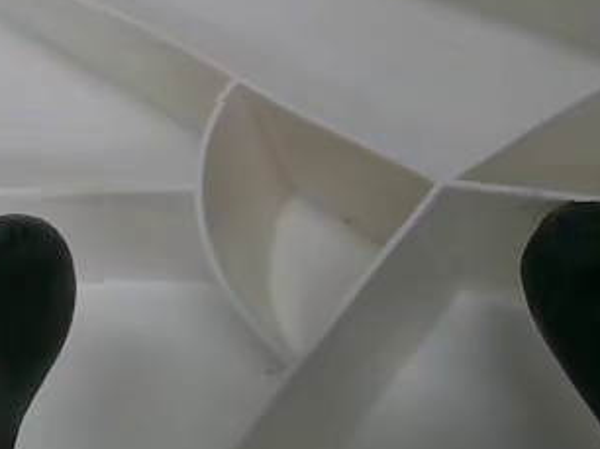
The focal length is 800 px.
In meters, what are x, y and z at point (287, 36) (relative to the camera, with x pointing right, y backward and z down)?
(-0.003, -0.163, -0.039)

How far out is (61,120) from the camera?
168 millimetres

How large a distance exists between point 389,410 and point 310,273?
2.5 cm

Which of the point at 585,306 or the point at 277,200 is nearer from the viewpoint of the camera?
the point at 585,306

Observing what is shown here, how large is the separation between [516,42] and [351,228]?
45mm

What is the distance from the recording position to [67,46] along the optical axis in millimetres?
172

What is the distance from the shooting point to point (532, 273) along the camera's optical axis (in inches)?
3.91

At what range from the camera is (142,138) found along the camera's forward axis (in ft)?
0.526

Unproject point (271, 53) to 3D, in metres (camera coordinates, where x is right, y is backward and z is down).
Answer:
(-0.006, -0.162, -0.035)

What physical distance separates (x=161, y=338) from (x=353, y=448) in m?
0.035

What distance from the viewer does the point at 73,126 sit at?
16.6 cm

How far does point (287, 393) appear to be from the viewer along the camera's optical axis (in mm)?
114

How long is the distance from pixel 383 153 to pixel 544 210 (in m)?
0.032

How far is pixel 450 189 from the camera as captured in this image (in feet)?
0.359

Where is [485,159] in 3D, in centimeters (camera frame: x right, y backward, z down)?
(2.8, -12.4, -1.0)

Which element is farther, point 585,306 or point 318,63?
point 318,63

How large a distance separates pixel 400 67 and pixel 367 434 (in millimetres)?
69

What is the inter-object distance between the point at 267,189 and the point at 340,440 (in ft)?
0.141

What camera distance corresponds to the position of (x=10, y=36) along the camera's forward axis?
180 millimetres

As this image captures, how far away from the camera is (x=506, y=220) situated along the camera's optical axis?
0.361 ft

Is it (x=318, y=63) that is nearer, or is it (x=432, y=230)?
(x=432, y=230)
